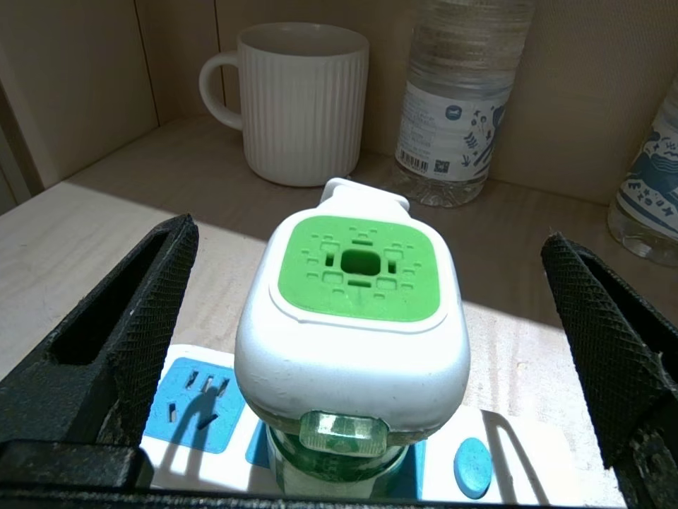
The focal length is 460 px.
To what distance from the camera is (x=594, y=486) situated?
17.4 cm

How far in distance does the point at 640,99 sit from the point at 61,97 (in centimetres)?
38.8

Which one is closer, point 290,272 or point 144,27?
point 290,272

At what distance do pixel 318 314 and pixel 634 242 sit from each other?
28.6 cm

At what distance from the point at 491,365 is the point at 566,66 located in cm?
21.3

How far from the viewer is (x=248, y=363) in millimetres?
87

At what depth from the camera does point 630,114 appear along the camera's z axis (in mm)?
307

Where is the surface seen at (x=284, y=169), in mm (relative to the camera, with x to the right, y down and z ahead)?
(-40, -62, 330)

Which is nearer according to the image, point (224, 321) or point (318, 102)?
point (224, 321)

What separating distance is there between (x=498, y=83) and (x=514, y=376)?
174 mm

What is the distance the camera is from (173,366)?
169mm

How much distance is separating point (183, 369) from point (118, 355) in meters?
0.101

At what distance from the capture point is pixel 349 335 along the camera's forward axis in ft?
0.283

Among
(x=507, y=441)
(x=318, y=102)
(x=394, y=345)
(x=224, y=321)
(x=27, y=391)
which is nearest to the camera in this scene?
(x=27, y=391)

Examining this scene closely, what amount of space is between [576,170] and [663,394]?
305 mm

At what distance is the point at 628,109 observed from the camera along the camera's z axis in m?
0.306

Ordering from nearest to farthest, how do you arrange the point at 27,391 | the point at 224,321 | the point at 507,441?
the point at 27,391 < the point at 507,441 < the point at 224,321

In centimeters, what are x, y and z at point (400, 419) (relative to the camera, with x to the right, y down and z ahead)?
(1.1, 3.1, 8.5)

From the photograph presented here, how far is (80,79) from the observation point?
1.033ft

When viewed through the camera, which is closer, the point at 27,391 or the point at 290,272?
the point at 27,391

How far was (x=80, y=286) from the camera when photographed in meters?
0.243

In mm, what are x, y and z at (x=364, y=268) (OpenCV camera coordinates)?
(6, 3, 106)

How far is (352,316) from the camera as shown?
0.292 ft
